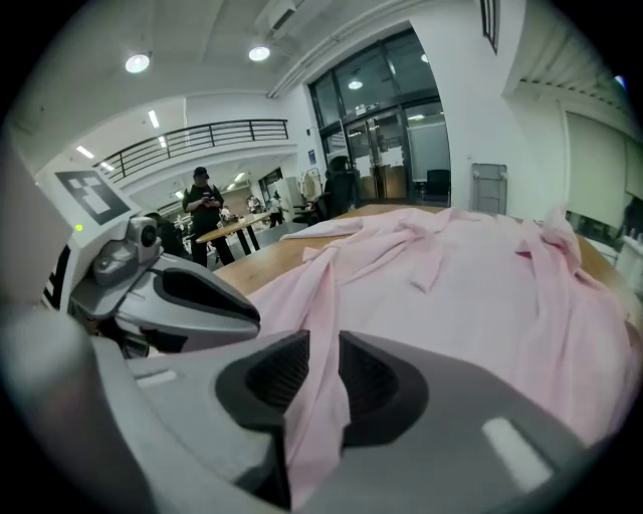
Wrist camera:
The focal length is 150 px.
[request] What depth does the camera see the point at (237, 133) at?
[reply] About 12 feet from the camera.
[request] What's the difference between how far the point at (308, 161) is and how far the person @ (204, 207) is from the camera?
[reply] I'd say 10 feet.
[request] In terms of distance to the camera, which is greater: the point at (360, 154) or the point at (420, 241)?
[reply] Probably the point at (360, 154).
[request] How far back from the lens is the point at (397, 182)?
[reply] About 11 feet.
